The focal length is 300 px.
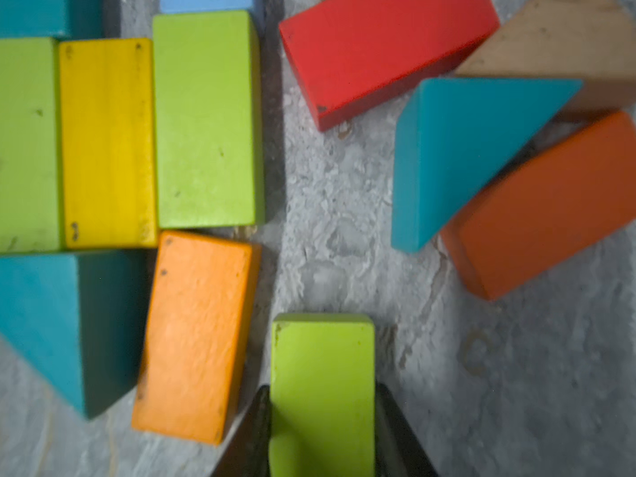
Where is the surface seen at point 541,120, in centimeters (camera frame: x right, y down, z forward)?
(5.7, -2.8, 7.5)

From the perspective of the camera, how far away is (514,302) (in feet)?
0.333

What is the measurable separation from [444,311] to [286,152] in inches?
2.91

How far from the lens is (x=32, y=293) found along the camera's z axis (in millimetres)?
77

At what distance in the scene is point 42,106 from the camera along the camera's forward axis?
0.290 ft

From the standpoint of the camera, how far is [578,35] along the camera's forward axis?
0.246 feet

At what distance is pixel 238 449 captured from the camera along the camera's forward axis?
67 millimetres

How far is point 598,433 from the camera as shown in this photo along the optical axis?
10.2 centimetres

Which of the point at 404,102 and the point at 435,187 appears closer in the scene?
the point at 435,187

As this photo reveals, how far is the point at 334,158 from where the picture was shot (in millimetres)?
101

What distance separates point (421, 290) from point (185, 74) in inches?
3.84

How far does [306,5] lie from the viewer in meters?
0.101

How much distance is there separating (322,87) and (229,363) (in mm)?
81

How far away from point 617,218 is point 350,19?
9.8cm

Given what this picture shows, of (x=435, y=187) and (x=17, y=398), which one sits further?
(x=17, y=398)

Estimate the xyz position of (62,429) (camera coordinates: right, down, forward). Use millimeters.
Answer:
(-87, 61, 106)

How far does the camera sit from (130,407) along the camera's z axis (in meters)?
0.106

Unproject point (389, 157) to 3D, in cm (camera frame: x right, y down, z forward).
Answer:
(2.4, -2.6, 10.1)

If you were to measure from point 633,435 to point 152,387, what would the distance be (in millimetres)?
160
